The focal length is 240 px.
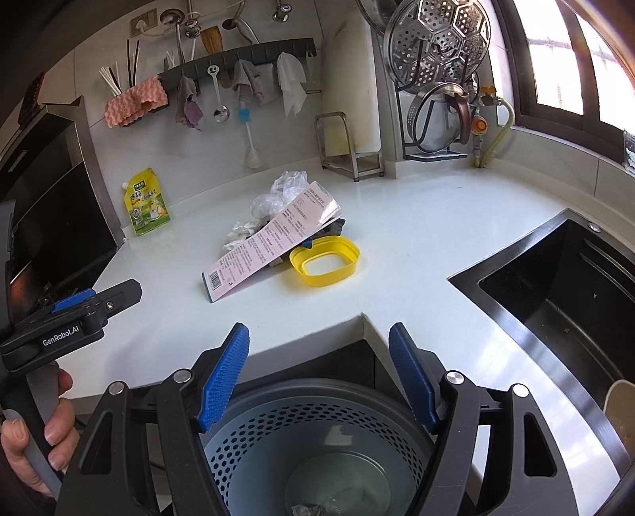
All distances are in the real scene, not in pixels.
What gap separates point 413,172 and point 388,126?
0.415ft

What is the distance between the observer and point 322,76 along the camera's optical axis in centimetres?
52.5

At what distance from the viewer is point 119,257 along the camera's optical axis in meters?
0.48

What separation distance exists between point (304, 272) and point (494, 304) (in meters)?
0.19

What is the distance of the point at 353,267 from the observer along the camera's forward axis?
252mm

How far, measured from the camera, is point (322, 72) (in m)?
0.52

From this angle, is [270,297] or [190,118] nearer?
[270,297]

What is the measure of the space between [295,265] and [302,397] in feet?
0.47

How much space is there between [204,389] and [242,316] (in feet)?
0.56

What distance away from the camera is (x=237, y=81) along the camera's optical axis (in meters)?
0.43

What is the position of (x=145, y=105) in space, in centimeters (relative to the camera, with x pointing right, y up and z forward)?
(-41.9, 39.7, 37.1)

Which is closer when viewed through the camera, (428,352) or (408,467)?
(428,352)

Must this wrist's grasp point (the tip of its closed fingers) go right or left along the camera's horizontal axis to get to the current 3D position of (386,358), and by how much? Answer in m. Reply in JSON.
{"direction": "right", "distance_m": 0.055}

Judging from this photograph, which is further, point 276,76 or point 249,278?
point 276,76

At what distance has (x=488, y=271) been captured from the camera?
21.9 cm

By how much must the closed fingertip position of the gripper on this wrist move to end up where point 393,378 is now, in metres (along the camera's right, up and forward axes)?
(0.062, -0.055, 0.057)

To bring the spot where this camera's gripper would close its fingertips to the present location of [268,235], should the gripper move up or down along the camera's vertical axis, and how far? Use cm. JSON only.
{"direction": "up", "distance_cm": 7.9}

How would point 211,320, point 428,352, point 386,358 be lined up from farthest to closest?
1. point 211,320
2. point 386,358
3. point 428,352

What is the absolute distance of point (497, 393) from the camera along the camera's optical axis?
65 millimetres

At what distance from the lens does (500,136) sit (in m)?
0.43

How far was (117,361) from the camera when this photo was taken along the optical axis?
197 mm

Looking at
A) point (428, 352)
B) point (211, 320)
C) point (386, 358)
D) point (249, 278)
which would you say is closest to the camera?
point (428, 352)

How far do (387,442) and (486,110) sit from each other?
0.77m

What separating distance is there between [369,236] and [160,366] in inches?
11.52

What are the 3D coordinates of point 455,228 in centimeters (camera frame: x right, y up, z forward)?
(19.0, 5.8, 30.0)

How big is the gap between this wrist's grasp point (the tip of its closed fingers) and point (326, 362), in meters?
0.13

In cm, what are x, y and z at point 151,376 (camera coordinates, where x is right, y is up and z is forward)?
(-16.2, -10.3, 18.0)
